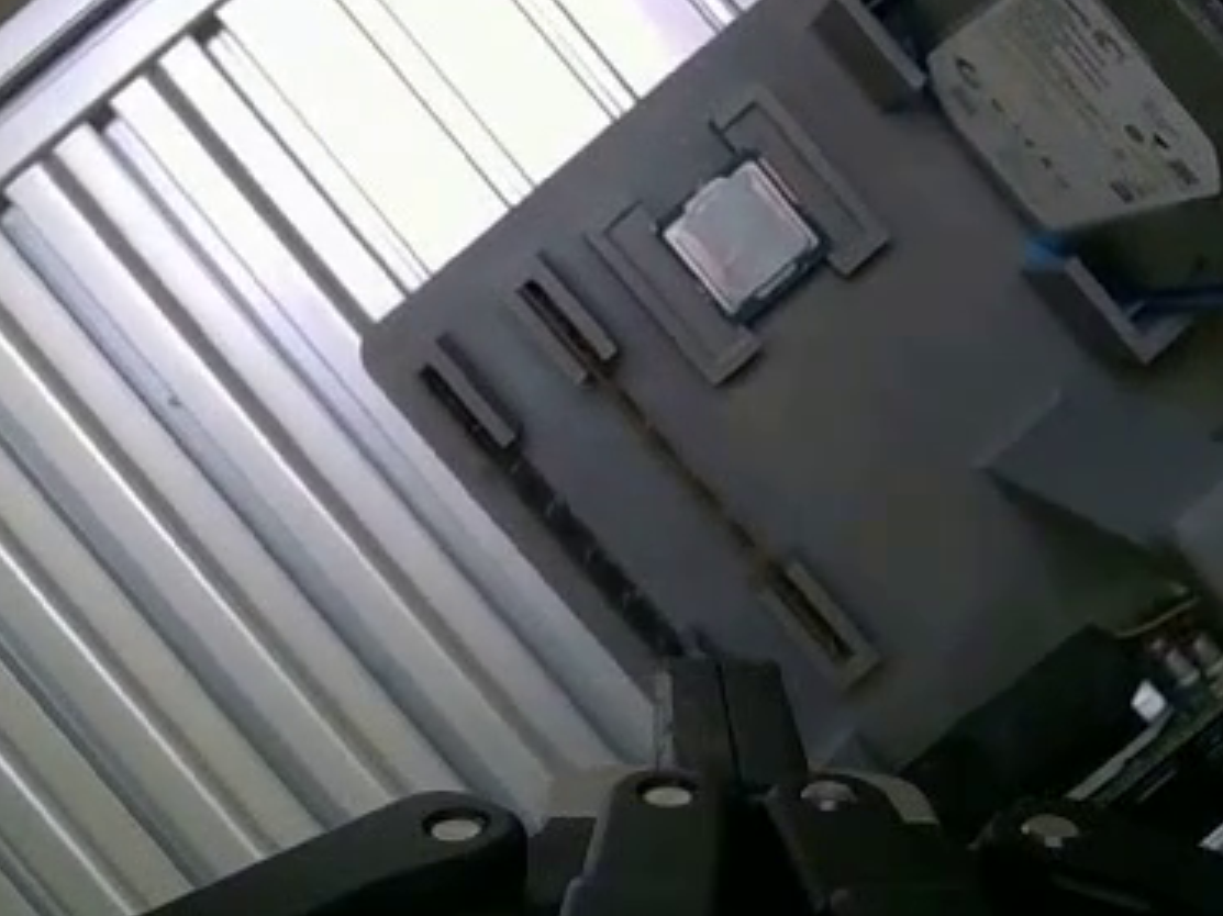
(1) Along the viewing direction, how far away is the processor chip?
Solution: Approximately 14.1 inches.
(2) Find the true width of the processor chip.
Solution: Approximately 1.3 inches.
